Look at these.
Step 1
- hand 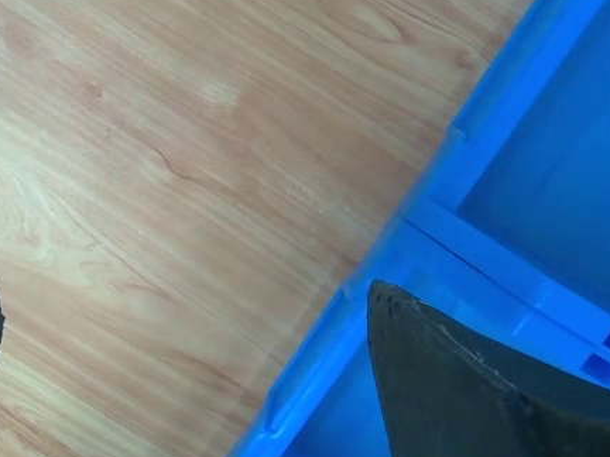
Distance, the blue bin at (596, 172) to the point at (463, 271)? 119 millimetres
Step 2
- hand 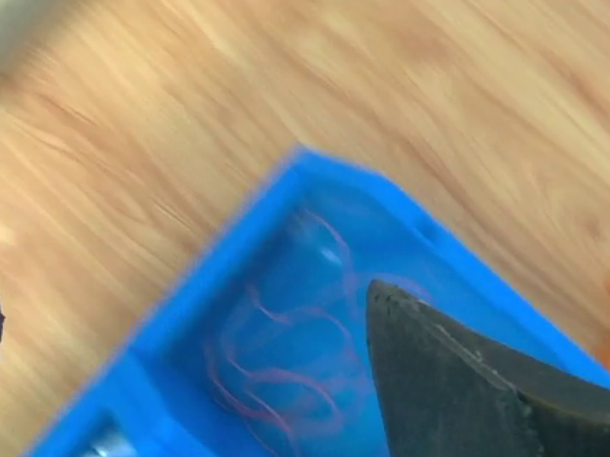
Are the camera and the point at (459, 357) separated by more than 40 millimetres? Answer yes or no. yes
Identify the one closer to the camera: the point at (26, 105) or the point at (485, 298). the point at (485, 298)
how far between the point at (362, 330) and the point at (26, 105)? 249 millimetres
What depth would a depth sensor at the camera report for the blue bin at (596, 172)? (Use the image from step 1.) 309 millimetres
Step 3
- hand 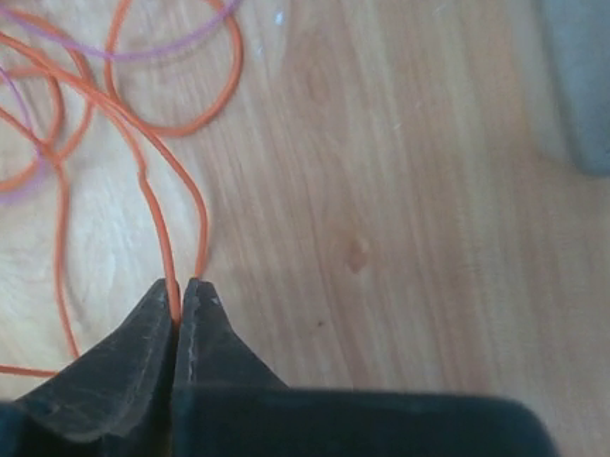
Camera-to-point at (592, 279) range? 166 millimetres
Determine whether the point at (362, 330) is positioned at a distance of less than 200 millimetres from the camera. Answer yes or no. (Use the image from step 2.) no
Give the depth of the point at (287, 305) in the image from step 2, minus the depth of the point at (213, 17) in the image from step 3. 223 millimetres
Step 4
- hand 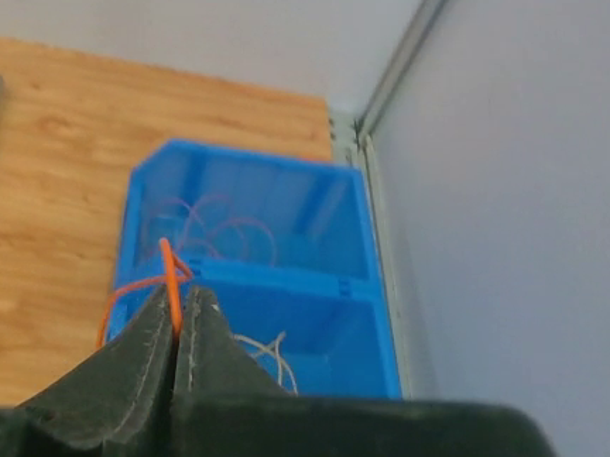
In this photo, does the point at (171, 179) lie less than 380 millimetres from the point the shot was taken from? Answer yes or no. no
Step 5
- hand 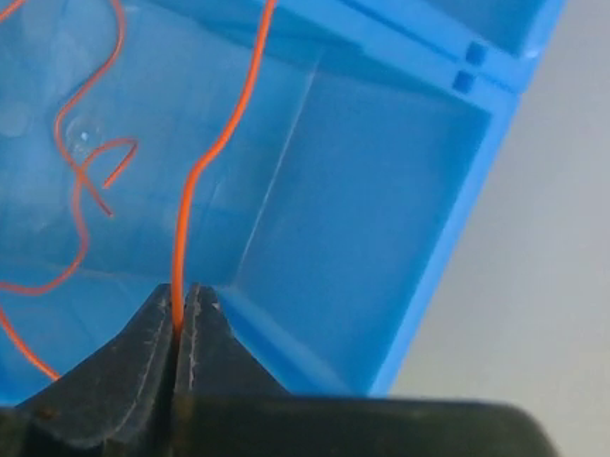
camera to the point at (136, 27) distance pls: 255 millimetres
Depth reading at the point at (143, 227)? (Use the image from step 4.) 633 millimetres
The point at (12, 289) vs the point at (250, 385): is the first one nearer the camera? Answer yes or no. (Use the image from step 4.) no
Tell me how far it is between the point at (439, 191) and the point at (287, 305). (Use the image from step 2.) 121 millimetres
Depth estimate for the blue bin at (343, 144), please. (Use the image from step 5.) 301 millimetres
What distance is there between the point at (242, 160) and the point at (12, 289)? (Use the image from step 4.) 265 millimetres
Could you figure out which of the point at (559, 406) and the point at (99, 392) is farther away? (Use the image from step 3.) the point at (559, 406)
